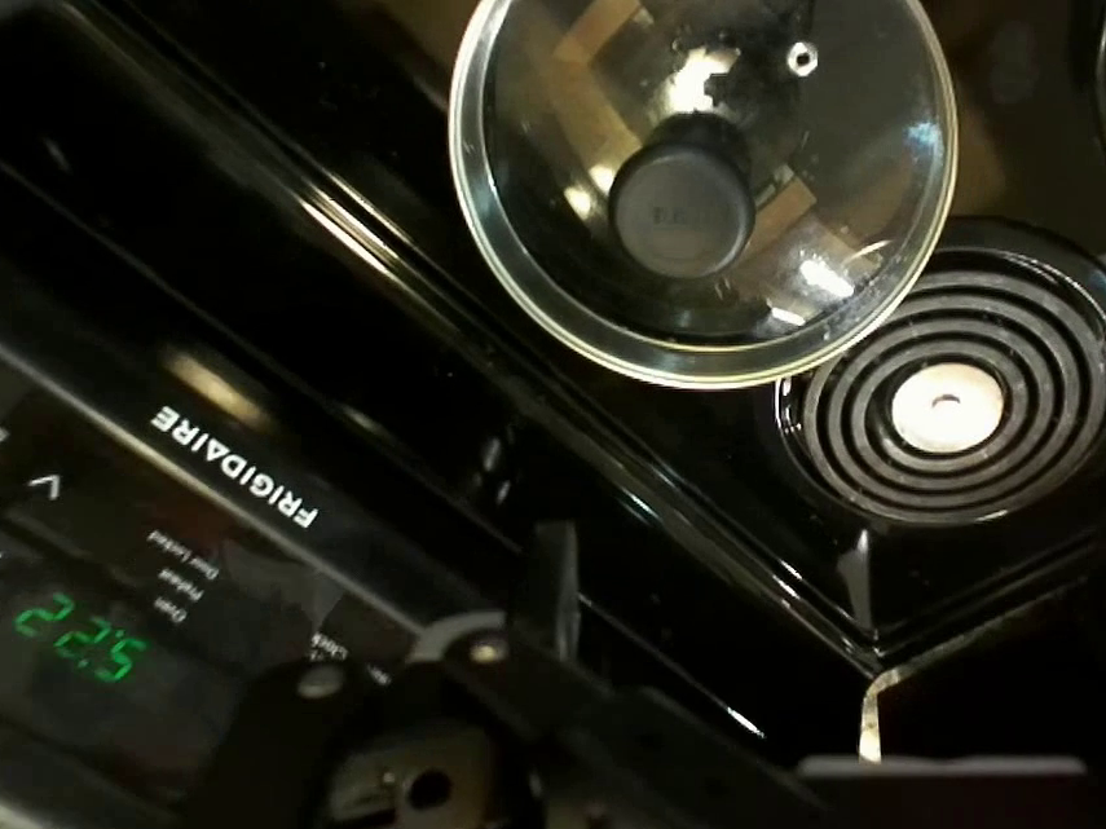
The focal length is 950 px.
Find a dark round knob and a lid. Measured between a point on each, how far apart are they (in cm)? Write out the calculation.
Dark round knob: at (683, 215), depth ≈ 34.4 cm
Lid: at (788, 161), depth ≈ 40.7 cm
Offset in the image plane ≈ 6.1 cm
Depth offset = 40.7 − 34.4 = 6.3 cm
Straight-line distance = √(offset in the image plane² + depth offset²) = √(6.1² + 6.3²) = 8.8 cm
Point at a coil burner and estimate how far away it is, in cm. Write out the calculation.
Location: (947, 408)
Opposite edges: (846, 503), (1101, 270)
Apparent size = √((1101 − 846)² + (503 − 270)²) = 345 px
True size ≈ 16.5 cm
Distance from the camera = focal length × true size / apparent size = 950 × 16.5 / 345 = 45.4 cm
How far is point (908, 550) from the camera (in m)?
0.533
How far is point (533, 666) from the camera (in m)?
0.113
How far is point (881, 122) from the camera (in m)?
0.391
